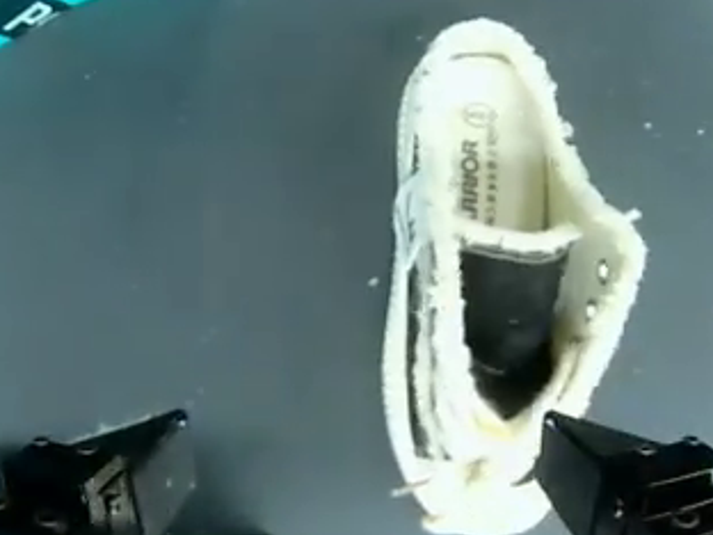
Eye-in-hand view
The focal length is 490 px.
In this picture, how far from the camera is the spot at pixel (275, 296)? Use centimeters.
roughly 26.8 centimeters
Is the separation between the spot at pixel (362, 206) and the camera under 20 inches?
yes
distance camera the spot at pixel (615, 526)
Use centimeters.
roughly 7.0 centimeters
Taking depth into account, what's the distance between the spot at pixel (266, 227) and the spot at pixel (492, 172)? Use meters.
roughly 0.125 meters
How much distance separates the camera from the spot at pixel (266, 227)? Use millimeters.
roughly 265 millimeters
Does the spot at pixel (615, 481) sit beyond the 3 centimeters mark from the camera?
yes
